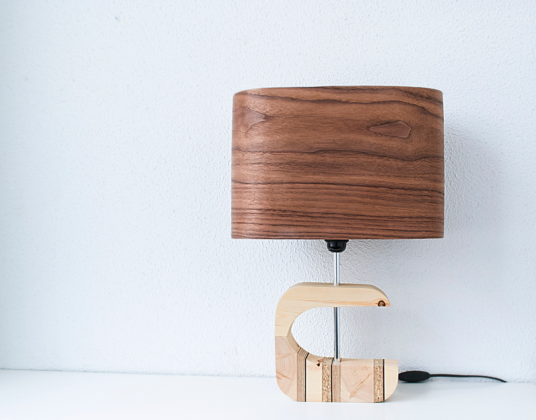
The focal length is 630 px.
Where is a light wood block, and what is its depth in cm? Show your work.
Position in the image: (327, 369)
Endpoints: (294, 285), (356, 402)
Size in the image = √((356 - 294)² + (402 - 285)²) = 132 px
Physical size ≈ 19.6 cm
Depth = focal length × physical size / size in the image = 630 × 19.6 / 132 = 93.5 cm
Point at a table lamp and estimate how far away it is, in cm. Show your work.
Position in the image: (336, 204)
Endpoints: (323, 401), (343, 86)
Size in the image = √((343 - 323)² + (401 - 86)²) = 316 px
Physical size ≈ 43.1 cm
Depth = focal length × physical size / size in the image = 630 × 43.1 / 316 = 85.9 cm
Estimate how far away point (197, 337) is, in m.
1.06
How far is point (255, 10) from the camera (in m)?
1.06
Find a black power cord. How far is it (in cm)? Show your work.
Position in the image: (427, 375)
Endpoints: (398, 375), (505, 381)
Size in the image = √((505 - 398)² + (381 - 375)²) = 107 px
Physical size ≈ 17.1 cm
Depth = focal length × physical size / size in the image = 630 × 17.1 / 107 = 100.7 cm
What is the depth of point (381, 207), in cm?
85.3
